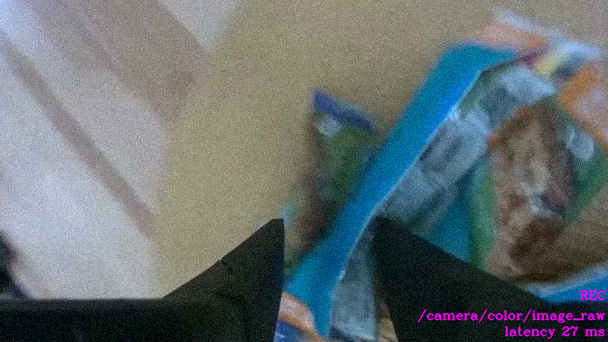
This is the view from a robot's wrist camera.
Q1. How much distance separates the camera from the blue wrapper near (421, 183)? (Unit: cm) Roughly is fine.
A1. approx. 10 centimeters

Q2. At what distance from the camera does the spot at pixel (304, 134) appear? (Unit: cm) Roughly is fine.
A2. approx. 15 centimeters

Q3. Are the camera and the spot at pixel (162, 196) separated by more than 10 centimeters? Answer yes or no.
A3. yes

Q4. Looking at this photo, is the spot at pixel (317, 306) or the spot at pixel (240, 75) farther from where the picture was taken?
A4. the spot at pixel (240, 75)

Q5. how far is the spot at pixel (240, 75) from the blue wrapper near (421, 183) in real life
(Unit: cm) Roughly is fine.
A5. approx. 10 centimeters

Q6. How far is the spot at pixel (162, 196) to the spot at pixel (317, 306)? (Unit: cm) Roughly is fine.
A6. approx. 11 centimeters

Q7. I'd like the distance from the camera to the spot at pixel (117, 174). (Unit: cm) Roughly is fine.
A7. approx. 19 centimeters

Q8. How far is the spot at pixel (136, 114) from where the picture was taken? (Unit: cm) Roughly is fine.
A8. approx. 18 centimeters

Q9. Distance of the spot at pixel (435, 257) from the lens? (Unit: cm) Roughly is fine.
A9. approx. 8 centimeters

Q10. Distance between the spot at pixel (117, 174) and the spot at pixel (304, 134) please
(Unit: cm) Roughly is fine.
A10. approx. 12 centimeters

